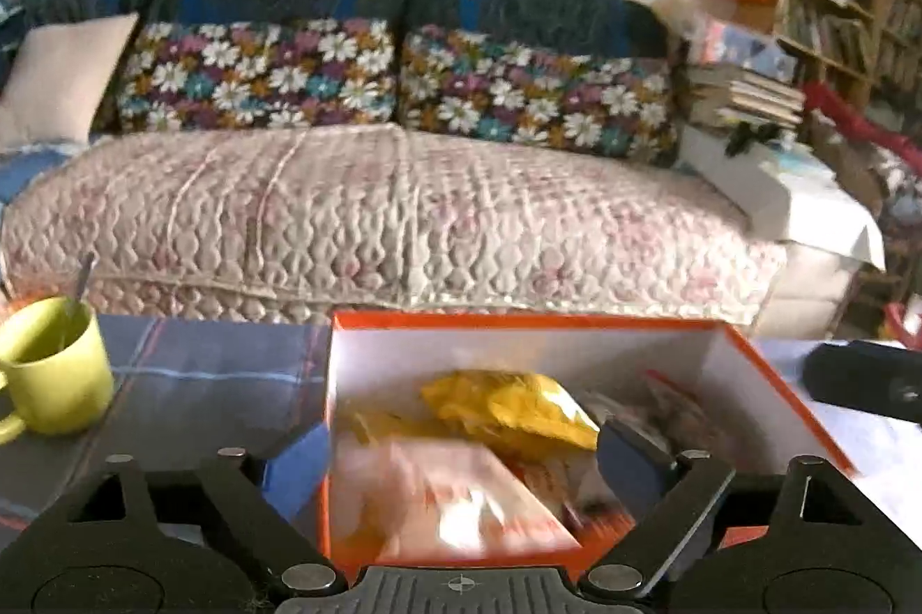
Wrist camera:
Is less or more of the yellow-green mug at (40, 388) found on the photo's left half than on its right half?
more
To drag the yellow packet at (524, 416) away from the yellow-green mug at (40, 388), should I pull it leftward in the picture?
no
